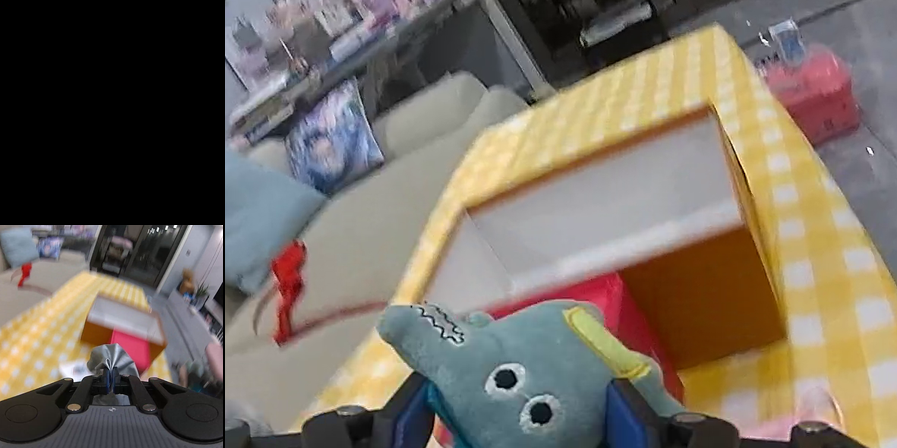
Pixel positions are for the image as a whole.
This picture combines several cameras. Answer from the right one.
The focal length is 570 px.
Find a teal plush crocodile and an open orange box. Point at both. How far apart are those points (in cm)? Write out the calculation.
Teal plush crocodile: at (512, 390), depth ≈ 13.6 cm
Open orange box: at (652, 229), depth ≈ 58.3 cm
Difference across the image ≈ 14.9 cm
Depth difference = 58.3 - 13.6 = 44.7 cm
Distance = √(difference across the image² + depth difference²) = √(14.9² + 44.7²) = 47.1 cm
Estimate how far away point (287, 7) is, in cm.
198.7
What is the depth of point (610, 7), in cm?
257.9
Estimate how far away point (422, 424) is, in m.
0.13
